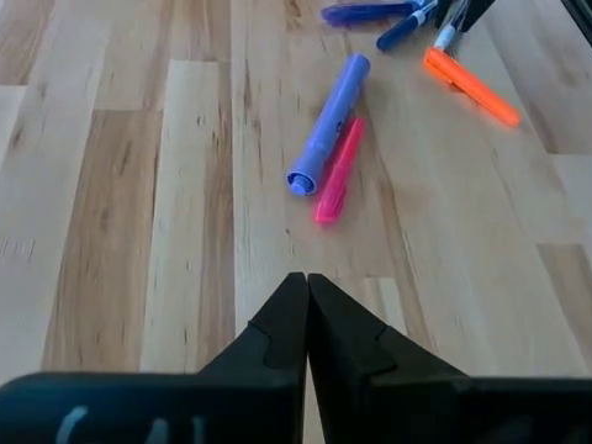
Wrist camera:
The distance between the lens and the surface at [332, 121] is 25.3 centimeters.
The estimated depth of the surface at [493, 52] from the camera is 34.0 centimeters.
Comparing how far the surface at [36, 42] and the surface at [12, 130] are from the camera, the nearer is the surface at [12, 130].
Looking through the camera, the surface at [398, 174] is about 25.9 centimeters away.
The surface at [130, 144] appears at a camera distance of 23.9 centimeters.
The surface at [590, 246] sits 25.5 centimeters from the camera.
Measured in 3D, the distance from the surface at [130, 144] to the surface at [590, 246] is 29.0 centimeters.
